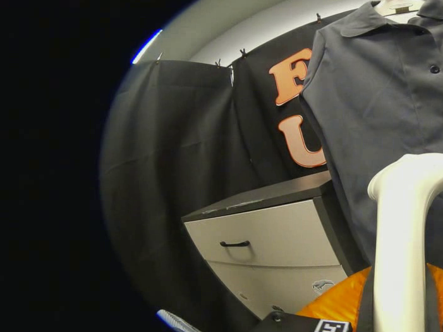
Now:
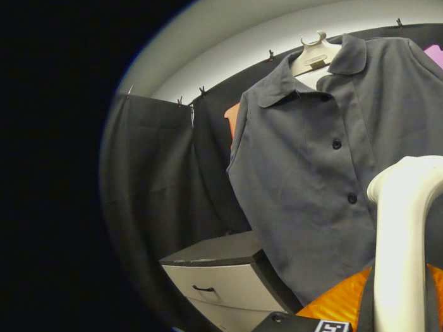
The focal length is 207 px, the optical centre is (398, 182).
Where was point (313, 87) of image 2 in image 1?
[405, 23]
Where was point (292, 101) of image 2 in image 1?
[382, 33]
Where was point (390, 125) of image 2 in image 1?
out of view
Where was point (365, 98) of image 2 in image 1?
out of view
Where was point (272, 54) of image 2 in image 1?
[319, 17]
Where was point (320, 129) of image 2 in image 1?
[415, 56]
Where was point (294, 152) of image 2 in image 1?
[388, 74]
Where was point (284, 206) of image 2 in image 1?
[372, 126]
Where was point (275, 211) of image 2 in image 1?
[359, 131]
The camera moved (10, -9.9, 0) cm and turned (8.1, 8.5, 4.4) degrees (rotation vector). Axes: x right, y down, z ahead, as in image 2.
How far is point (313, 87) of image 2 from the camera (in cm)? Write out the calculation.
Same point in image 1: (405, 23)
Lens distortion: too large to triangulate
Depth ≈ 32.3 cm
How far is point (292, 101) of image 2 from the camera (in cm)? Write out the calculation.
Same point in image 1: (382, 33)
Lens distortion: too large to triangulate
Depth ≈ 31.8 cm
